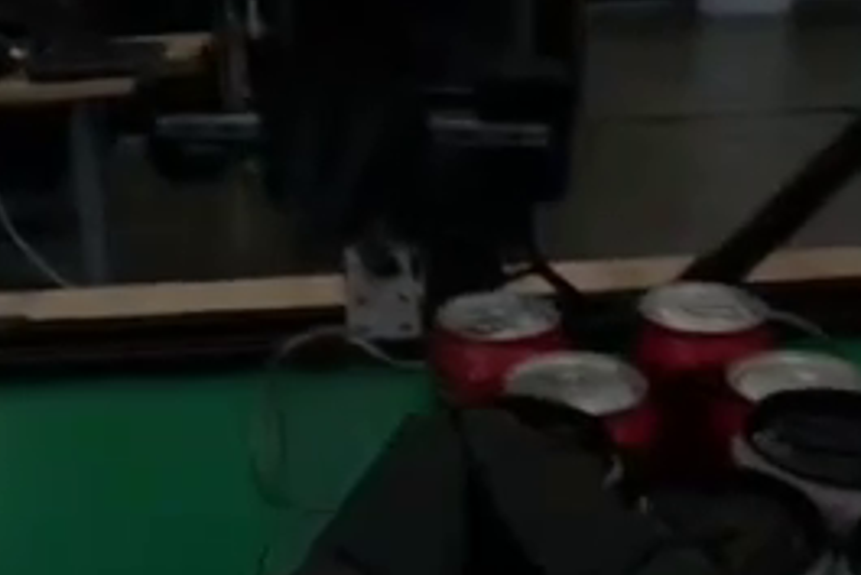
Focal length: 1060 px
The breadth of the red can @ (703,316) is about 57 mm.
